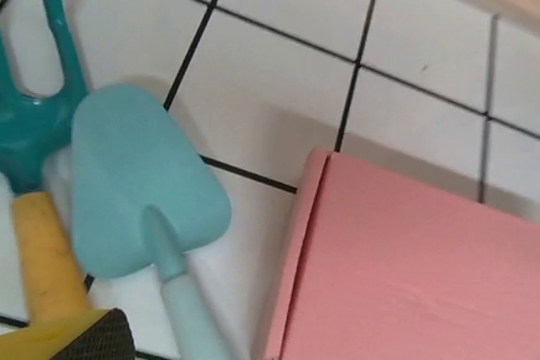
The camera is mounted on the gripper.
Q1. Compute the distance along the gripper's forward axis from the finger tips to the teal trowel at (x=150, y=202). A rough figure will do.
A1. Roughly 13 centimetres.

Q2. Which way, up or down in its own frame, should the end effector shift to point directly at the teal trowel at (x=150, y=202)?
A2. Down.

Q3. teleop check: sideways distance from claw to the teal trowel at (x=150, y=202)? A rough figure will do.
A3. Left by 9 centimetres.

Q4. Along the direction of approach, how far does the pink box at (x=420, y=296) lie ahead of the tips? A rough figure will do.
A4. Roughly 11 centimetres.

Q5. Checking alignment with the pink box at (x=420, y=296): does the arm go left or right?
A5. Right.

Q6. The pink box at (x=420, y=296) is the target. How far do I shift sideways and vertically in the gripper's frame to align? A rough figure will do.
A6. Right by 4 centimetres and down by 9 centimetres.

